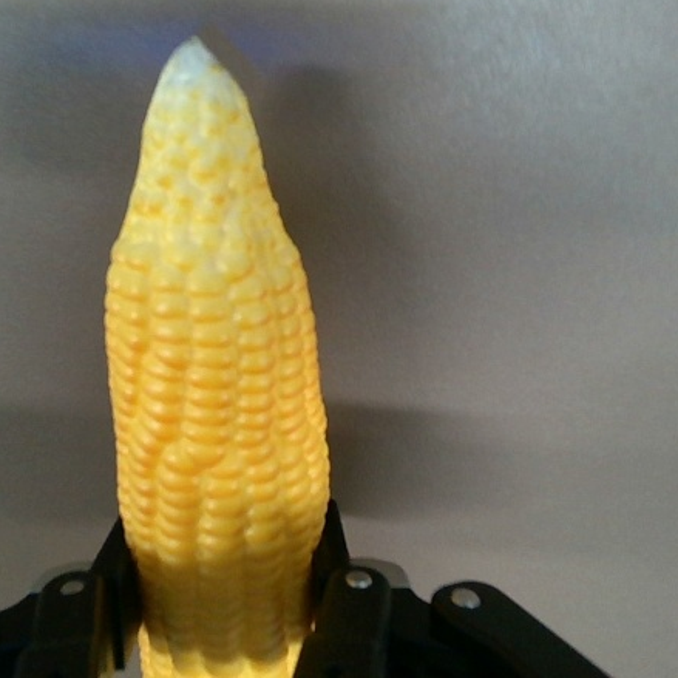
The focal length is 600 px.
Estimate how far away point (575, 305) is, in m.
0.132
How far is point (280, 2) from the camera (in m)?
0.113
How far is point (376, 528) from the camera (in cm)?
16.3
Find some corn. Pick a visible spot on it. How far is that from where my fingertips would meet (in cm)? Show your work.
Where the fingertips would meet: at (231, 527), depth ≈ 16.4 cm
Corn: at (210, 322), depth ≈ 10.5 cm
Ahead = object depth − fingertip depth = 10.5 − 16.4 = -5.9 cm
Right of the fingertips ≈ 0.0 cm
Down from the fingertips ≈ -5.8 cm
Straight-line distance = √(ahead² + right² + down²) = √((-5.9)² + 0.0² + (-5.8)²) = 8.3 cm
